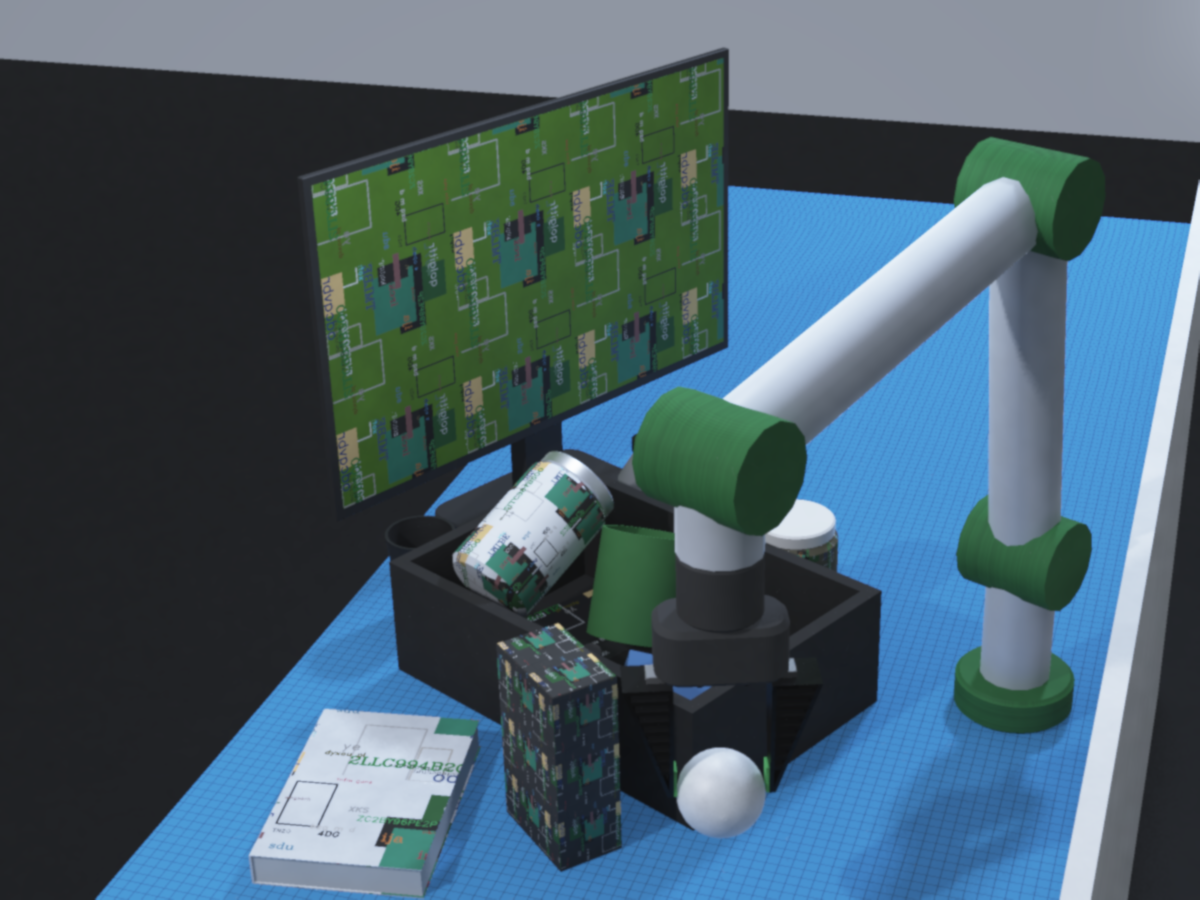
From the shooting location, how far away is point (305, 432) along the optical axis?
4302mm

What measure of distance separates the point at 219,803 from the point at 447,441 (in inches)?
19.02

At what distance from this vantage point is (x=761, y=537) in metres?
1.366

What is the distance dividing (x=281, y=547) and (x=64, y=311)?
4.750 ft

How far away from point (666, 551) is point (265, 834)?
44.5 centimetres

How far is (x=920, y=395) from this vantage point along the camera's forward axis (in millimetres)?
2422

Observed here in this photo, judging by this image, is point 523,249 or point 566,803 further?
point 523,249

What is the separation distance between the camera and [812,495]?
219.7 centimetres

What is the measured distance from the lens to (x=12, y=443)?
4295mm

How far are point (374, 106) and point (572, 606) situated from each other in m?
4.757

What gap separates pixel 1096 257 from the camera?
2819mm

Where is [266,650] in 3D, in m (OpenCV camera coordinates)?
(-0.596, 0.359, 3.508)

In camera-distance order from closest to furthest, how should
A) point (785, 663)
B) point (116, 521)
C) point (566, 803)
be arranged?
point (785, 663)
point (566, 803)
point (116, 521)

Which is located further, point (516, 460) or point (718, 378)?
point (718, 378)

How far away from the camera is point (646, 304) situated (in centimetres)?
219.2

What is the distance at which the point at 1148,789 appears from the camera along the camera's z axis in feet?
10.076

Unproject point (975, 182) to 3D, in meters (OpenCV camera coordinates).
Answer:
(0.298, -0.212, 1.557)
